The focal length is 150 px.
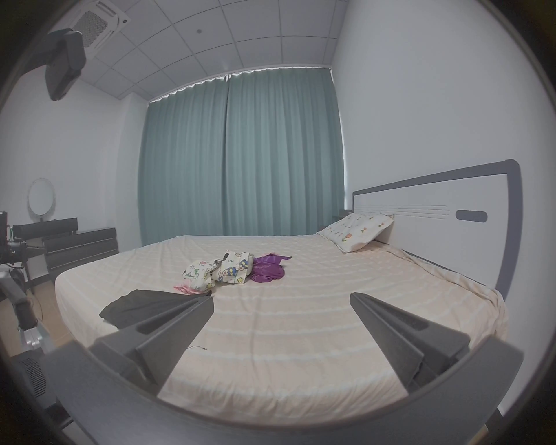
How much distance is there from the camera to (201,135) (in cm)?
184.8

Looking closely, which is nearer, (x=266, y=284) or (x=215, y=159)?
(x=266, y=284)

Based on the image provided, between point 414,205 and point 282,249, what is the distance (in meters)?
0.882

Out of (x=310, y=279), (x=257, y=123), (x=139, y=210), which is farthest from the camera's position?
(x=139, y=210)

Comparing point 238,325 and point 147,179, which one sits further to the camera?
point 147,179

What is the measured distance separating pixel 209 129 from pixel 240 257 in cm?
208.4

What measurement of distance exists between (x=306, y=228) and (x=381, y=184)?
1.082 meters

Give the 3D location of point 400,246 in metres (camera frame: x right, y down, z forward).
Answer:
(0.770, 0.150, 0.772)

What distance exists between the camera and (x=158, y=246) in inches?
42.13

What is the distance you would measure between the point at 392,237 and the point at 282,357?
992mm

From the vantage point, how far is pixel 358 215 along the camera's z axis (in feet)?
4.073

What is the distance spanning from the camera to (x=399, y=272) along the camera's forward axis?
1.806 ft

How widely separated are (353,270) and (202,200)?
1973 millimetres

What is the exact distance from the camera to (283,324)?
348 millimetres

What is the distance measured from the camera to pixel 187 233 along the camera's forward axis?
6.533 ft

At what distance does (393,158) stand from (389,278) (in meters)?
0.820

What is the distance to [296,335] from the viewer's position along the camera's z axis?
30.6 cm

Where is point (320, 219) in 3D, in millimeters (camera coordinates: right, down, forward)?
(559, -38, 1928)

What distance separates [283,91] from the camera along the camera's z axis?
1.724m

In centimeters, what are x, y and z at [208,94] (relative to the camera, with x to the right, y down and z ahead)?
(-107.9, -199.6, 176.7)

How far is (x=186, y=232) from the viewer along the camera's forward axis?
1.990 meters

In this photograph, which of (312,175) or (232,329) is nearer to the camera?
(232,329)

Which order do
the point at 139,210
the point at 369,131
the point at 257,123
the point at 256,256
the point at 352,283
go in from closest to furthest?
the point at 352,283 → the point at 256,256 → the point at 369,131 → the point at 257,123 → the point at 139,210
